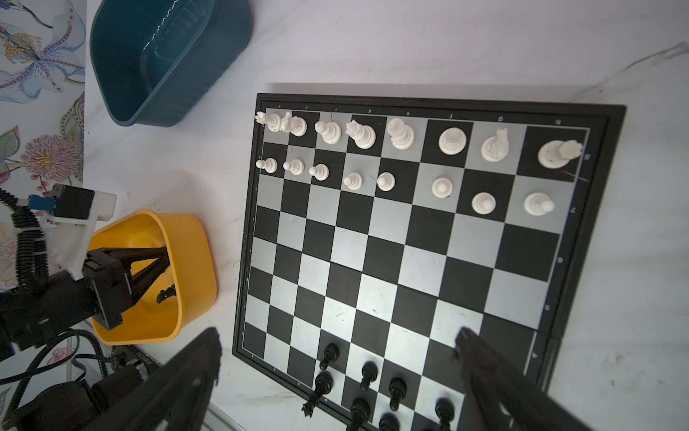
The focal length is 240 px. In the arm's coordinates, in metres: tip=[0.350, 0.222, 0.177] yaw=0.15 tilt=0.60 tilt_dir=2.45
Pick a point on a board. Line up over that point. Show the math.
Board: pixel (410, 261)
Where the gripper would land: (397, 256)
Gap right in the picture: about 0.012 m
Gap up in the picture: about -0.004 m
Picture right, in the arm's axes = (cos(yaw), sin(yaw)) = (cos(0.15), sin(0.15)) = (0.989, 0.149)
Picture up, in the arm's axes = (-sin(yaw), cos(yaw)) = (-0.149, 0.989)
Move = gap right * picture right + gap up * picture up = 0.012 * (0.989, 0.149) + (-0.004) * (-0.149, 0.989) = (0.012, -0.002) m
Target = tip + move = (0.350, 0.222) + (0.012, -0.002) = (0.362, 0.220) m
Length of the move = sqrt(0.012^2 + (-0.002)^2) = 0.012 m
Lined up before moving (within 0.02 m)? 0.012 < 0.02, so yes
